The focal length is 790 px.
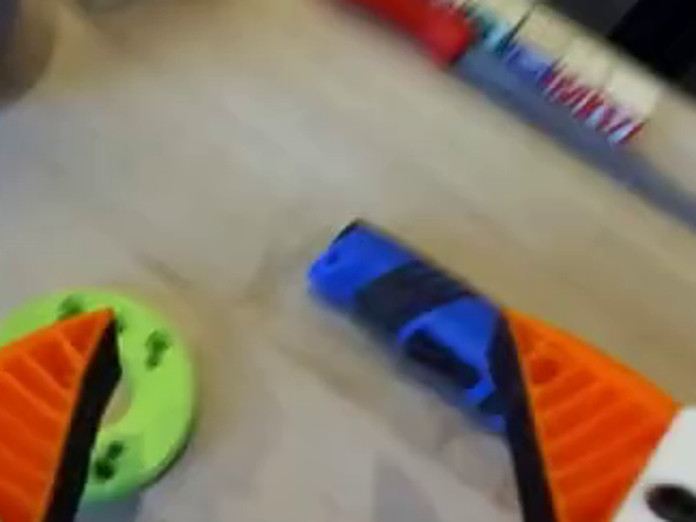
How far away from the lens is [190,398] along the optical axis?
12.45 inches

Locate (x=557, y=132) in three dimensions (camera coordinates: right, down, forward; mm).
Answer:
(121, -75, 473)

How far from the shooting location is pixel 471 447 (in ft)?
1.21

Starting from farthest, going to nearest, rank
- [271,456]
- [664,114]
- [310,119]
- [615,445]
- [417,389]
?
1. [664,114]
2. [310,119]
3. [417,389]
4. [271,456]
5. [615,445]

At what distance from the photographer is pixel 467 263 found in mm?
415

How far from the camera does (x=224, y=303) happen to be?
0.36 m

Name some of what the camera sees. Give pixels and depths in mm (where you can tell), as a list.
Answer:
- disc [127, 381]
- screwdriver [417, 314]: 346 mm

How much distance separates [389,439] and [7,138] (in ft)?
0.75

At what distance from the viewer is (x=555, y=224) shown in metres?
0.45

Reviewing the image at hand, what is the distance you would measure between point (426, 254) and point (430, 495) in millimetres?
123

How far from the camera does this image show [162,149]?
39.0cm

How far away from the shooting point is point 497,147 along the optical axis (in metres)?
0.46

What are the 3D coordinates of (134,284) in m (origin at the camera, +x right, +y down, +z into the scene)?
(-0.097, 0.011, 0.351)

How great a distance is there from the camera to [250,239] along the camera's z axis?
15.00 inches

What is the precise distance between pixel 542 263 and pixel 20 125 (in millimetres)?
276

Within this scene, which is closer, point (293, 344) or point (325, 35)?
point (293, 344)

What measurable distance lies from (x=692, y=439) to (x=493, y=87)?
360 mm

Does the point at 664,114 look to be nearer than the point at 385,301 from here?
No
